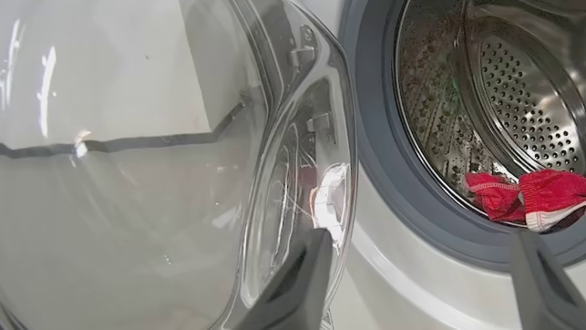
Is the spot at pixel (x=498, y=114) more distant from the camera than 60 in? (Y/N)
N
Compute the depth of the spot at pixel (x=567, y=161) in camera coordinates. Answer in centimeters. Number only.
65.1
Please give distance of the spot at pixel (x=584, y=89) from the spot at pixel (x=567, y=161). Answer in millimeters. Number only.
118
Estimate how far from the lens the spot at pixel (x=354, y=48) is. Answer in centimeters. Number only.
47.1
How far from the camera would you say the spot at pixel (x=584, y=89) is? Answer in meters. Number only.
0.607
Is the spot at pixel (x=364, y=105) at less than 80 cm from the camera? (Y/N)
Y
